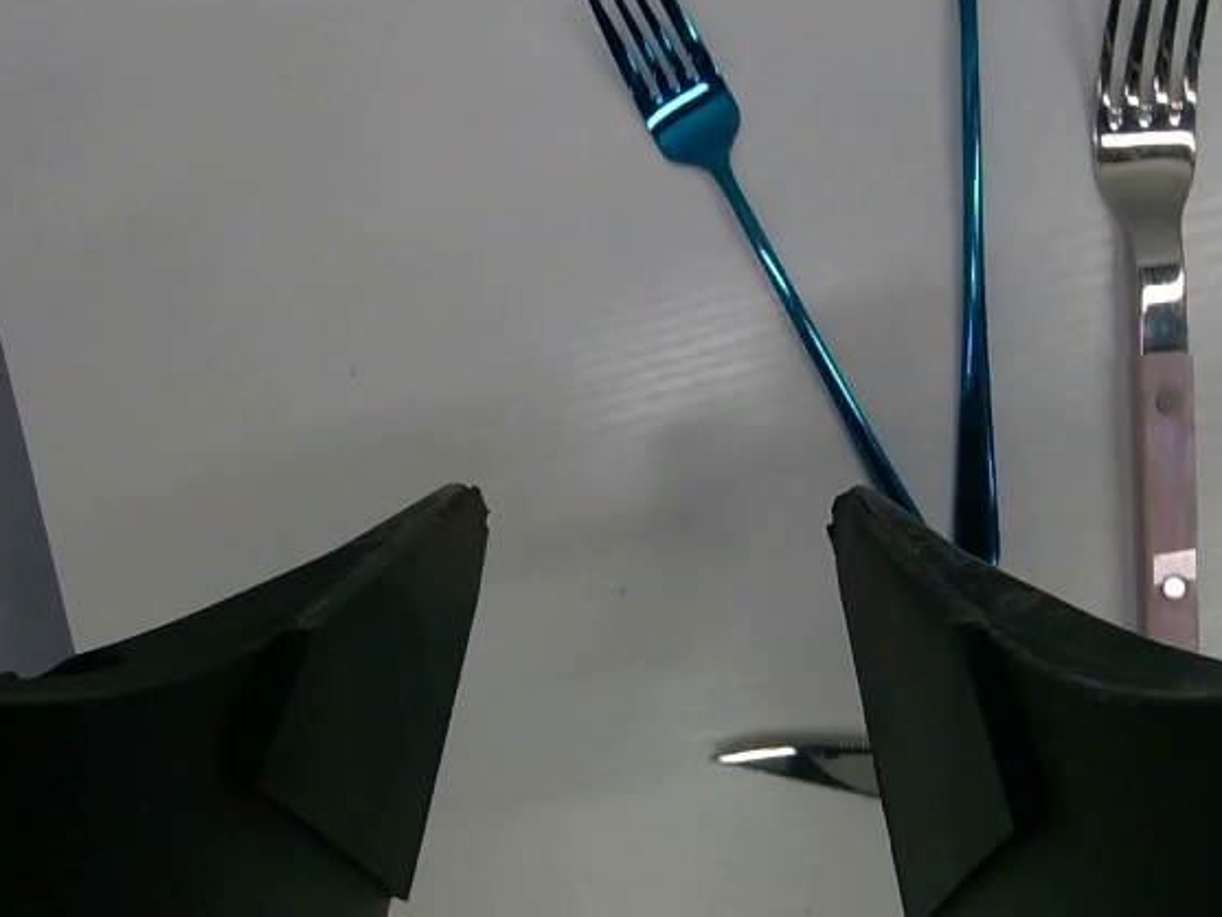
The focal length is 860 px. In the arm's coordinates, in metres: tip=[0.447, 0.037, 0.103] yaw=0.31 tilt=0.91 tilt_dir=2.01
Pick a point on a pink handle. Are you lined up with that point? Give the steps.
Pink handle: at (1166, 422)
Going straight down, the gripper lands at: (719, 466)
Error right in the picture ~ 0.112 m
Error up in the picture ~ 0.010 m
Picture right, in the arm's axes = (cos(yaw), sin(yaw)) = (cos(0.31), sin(0.31)) = (0.952, 0.305)
Picture up, in the arm's axes = (-sin(yaw), cos(yaw)) = (-0.305, 0.952)
Move = error right * picture right + error up * picture up = 0.112 * (0.952, 0.305) + 0.010 * (-0.305, 0.952) = (0.104, 0.044) m
New position = tip + move = (0.447, 0.037) + (0.104, 0.044) = (0.551, 0.081) m
Length of the move = sqrt(0.104**2 + 0.044**2) = 0.113 m
Lined up (within 0.02 m)? 0.113 >= 0.02, so no
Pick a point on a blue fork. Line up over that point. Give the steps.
Blue fork: at (683, 95)
Going straight down, the gripper lands at: (719, 466)
Error right in the picture ~ -0.007 m
Error up in the picture ~ 0.098 m
Picture right, in the arm's axes = (cos(yaw), sin(yaw)) = (cos(0.31), sin(0.31)) = (0.952, 0.305)
Picture up, in the arm's axes = (-sin(yaw), cos(yaw)) = (-0.305, 0.952)
Move = error right * picture right + error up * picture up = -0.007 * (0.952, 0.305) + 0.098 * (-0.305, 0.952) = (-0.037, 0.091) m
New position = tip + move = (0.447, 0.037) + (-0.037, 0.091) = (0.410, 0.128) m
Length of the move = sqrt((-0.037)**2 + 0.091**2) = 0.098 m
Already lined up (within 0.02 m)? 0.098 >= 0.02, so no
